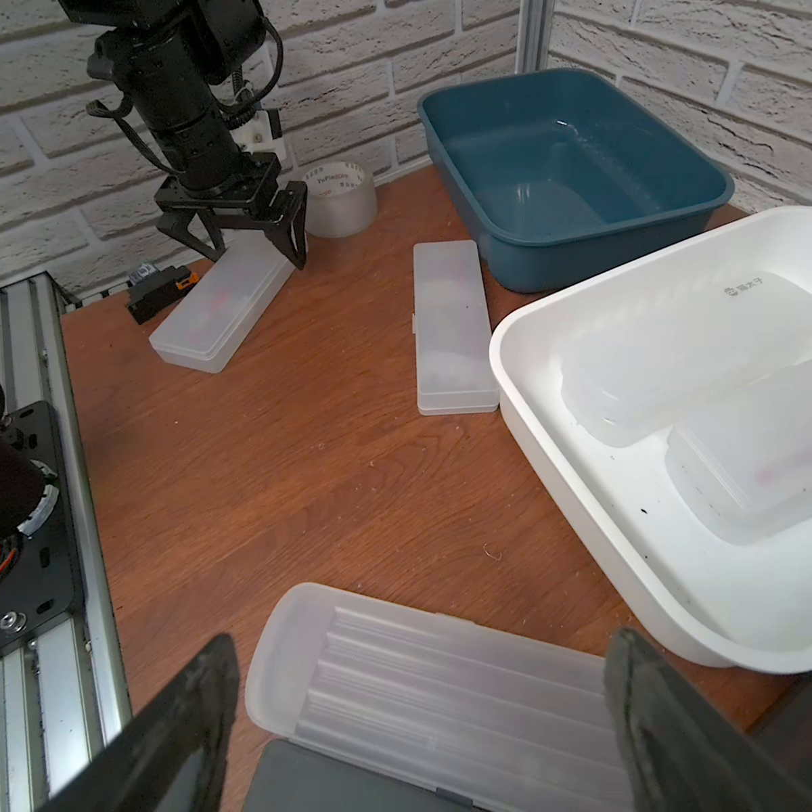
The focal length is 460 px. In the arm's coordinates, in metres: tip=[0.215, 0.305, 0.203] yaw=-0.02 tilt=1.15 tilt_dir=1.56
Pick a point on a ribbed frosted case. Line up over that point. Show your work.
Ribbed frosted case: pixel (396, 668)
Going straight down, the gripper lands at: (439, 742)
Error right in the picture: about -0.025 m
Error up in the picture: about 0.032 m
Picture right, in the arm's axes = (cos(yaw), sin(yaw)) = (cos(-0.02), sin(-0.02)) = (1.000, -0.020)
Picture up, in the arm's axes = (-sin(yaw), cos(yaw)) = (0.020, 1.000)
Move = error right * picture right + error up * picture up = -0.025 * (1.000, -0.020) + 0.032 * (0.020, 1.000) = (-0.024, 0.033) m
New position = tip + move = (0.215, 0.305) + (-0.024, 0.033) = (0.191, 0.338) m
Distance to move = sqrt((-0.024)^2 + 0.033^2) = 0.041 m
Lined up to begin with (within 0.02 m)? 0.041 >= 0.02, so no
